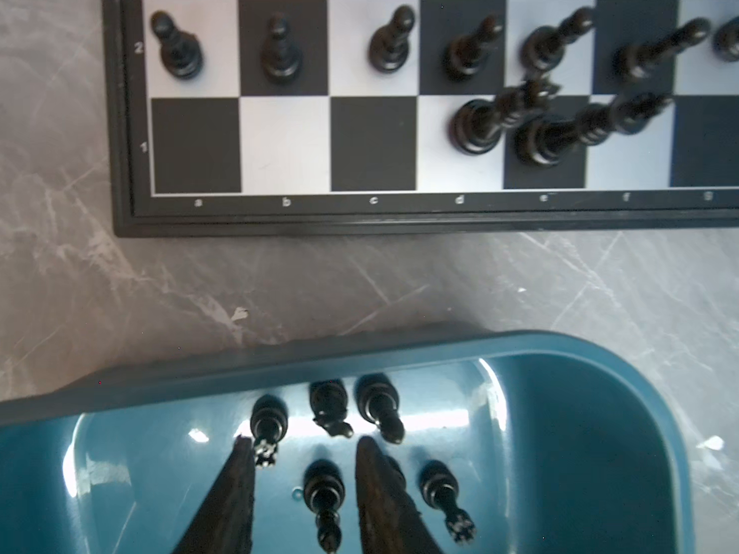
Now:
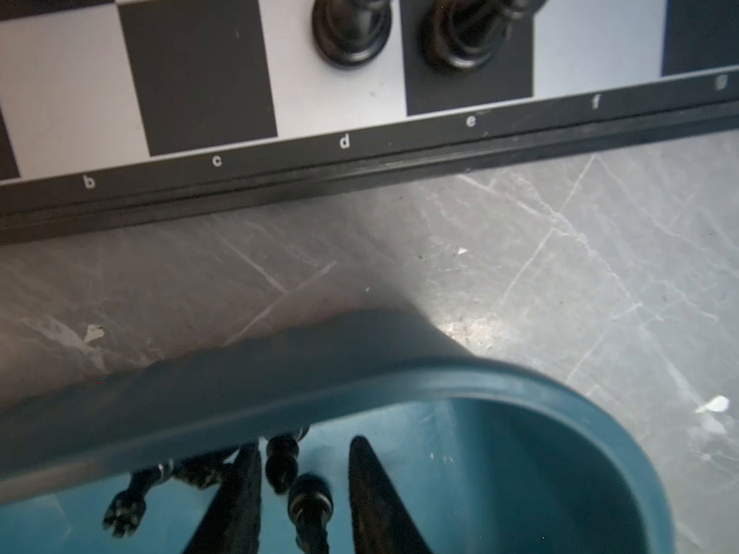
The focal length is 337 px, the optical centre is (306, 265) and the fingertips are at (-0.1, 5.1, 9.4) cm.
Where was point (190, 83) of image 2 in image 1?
[365, 149]
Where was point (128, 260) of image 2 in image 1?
[277, 262]
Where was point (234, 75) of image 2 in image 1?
[394, 148]
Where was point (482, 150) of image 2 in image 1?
[550, 217]
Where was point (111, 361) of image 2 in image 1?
[248, 338]
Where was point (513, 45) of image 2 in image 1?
[575, 155]
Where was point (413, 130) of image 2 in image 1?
[505, 198]
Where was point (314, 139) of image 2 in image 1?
[439, 195]
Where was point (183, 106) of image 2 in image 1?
[359, 163]
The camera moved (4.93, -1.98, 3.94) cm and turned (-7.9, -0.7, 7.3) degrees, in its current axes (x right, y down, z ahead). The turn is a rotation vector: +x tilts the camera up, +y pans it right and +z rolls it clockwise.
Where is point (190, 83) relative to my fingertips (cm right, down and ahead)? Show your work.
Same point in image 1: (365, 149)
Lens distortion: small
Corrected for the turn = (365, 149) rotated by (7.9, 0.7, -7.3) degrees = (354, 86)
Disparity in x = 354 − 190 = 164 px
Pixels from centre = 354 − 306 = 48 px
Depth = (focal length × move right − pixels from centre × move ahead) ÷ disparity = (337 × 4.93 − 48 × 3.94) ÷ 164 = (1661.41 − 189.12) ÷ 164 = 1472.29 ÷ 164 = 9.0 cm
Right of the camera ≈ -3.1 cm
Down from the camera ≈ -4.5 cm
Offset = (right, down, depth) − fingertips = (-3.1, -4.5, 9.0) − (-0.1, 5.1, 9.4) = (-3.0, -9.6, -0.4) cm
Between the fingers? no
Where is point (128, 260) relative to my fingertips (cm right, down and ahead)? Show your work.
Same point in image 1: (277, 262)
Lens distortion: small
Corrected for the turn = (277, 262) rotated by (7.9, 0.7, -7.3) degrees = (278, 219)
Disparity in x = 278 − 128 = 150 px
Pixels from centre = 278 − 306 = -28 px
Depth = (focal length × move right − pixels from centre × move ahead) ÷ disparity = (337 × 4.93 − (-28) × 3.94) ÷ 150 = (1661.41 − (-110.32)) ÷ 150 = 1771.73 ÷ 150 = 11.8 cm
Right of the camera = (x − centre x) × depth ÷ focal length = (128 − 306) × 11.8 ÷ 337 = -6.2 cm
Down from the camera = (y − centre y) × depth ÷ focal length = (260 − 265) × 11.8 ÷ 337 = -0.2 cm
Offset = (right, down, depth) − fingertips = (-6.2, -0.2, 11.8) − (-0.1, 5.1, 9.4) = (-6.1, -5.3, 2.4) cm
Between the fingers? no
